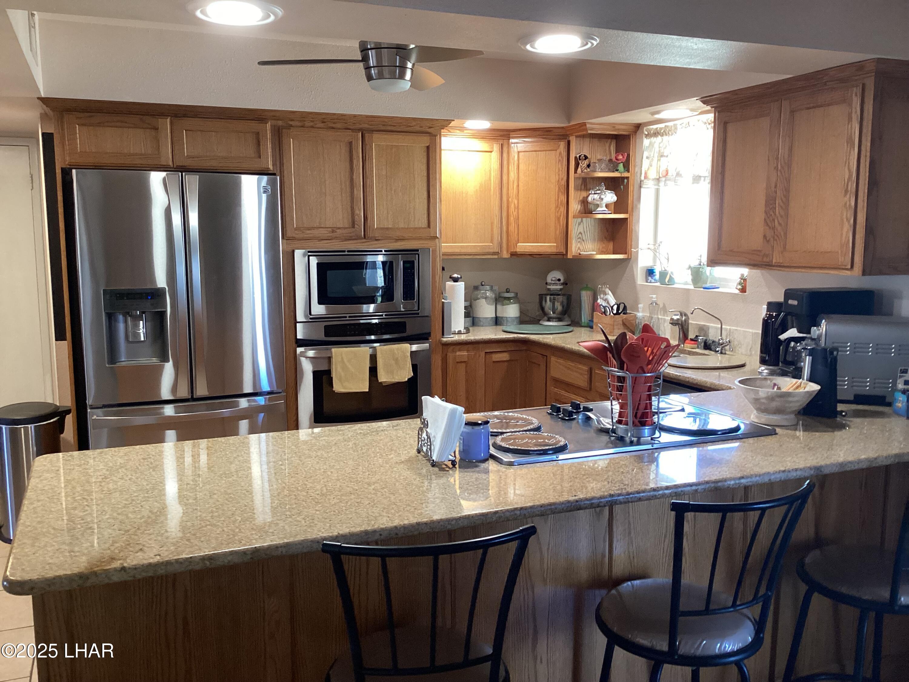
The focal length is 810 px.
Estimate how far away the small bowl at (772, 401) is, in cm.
253.5
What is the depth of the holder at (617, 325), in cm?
476.4
